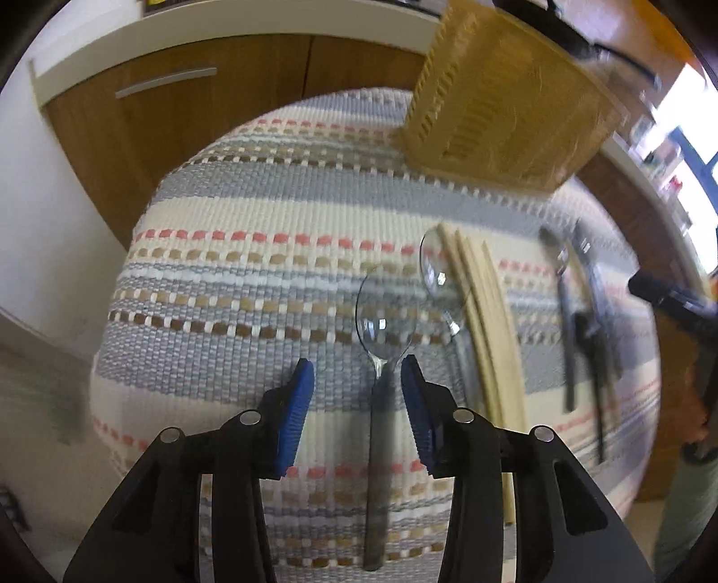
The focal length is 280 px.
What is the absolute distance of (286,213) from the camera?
16.3 centimetres

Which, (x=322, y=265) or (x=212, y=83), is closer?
(x=322, y=265)

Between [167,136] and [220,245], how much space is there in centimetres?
28.8

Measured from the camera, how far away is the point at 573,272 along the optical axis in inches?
8.09

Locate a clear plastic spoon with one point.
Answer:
[382, 316]

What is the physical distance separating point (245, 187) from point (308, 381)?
13.4 centimetres

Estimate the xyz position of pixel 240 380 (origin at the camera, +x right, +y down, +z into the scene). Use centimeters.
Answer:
(-5.8, 4.1, 12.2)

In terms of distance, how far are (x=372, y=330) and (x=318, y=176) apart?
4.49 inches

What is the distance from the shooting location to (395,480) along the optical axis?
11.7 cm

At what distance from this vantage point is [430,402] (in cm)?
8.7

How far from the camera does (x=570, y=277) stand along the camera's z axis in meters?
0.20

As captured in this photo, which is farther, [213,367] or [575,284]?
[575,284]

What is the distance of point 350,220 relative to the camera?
171mm

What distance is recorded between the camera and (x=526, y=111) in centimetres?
13.6

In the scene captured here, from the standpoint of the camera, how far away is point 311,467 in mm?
113

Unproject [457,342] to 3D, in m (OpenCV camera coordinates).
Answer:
(0.058, 0.026, 0.153)

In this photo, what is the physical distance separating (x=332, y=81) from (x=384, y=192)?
0.21 m

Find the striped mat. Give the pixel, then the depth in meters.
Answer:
(234, 278), 0.140 meters
